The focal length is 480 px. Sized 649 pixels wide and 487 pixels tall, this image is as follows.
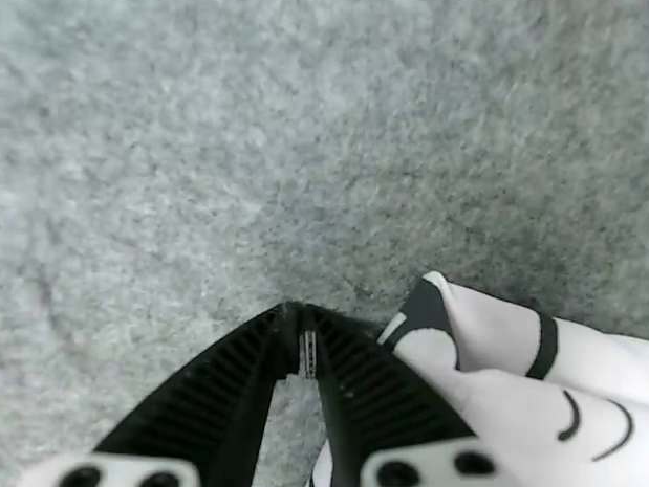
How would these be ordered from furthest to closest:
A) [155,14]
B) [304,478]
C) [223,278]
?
[304,478] > [223,278] > [155,14]

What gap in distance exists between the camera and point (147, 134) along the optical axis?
0.099 metres

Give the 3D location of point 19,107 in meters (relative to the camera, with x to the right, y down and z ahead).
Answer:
(-0.062, -0.028, 0.095)

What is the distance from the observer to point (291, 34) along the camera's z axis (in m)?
0.093

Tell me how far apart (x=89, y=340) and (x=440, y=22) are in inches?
4.16

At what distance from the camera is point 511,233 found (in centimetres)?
11.1

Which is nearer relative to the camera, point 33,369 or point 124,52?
point 124,52

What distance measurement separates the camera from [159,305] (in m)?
0.113

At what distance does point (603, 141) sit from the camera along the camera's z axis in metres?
0.105

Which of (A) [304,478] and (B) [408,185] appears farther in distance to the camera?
(A) [304,478]

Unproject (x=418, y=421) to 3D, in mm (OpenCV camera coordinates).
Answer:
(17, 32, 86)

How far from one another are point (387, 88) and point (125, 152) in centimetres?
5.6

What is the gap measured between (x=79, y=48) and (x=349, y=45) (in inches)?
2.08

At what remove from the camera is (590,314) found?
0.399 feet

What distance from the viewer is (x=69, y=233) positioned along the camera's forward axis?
105 mm

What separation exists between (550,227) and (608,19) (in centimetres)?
4.4

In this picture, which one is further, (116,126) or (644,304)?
(644,304)

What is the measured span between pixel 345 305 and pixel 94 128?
6.7cm

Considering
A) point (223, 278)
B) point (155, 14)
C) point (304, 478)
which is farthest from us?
point (304, 478)

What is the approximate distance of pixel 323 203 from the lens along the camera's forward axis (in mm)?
106

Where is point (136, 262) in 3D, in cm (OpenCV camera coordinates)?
(-4.3, 0.4, 10.9)

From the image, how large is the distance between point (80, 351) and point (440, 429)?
0.282ft

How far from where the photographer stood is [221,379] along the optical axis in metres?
0.097
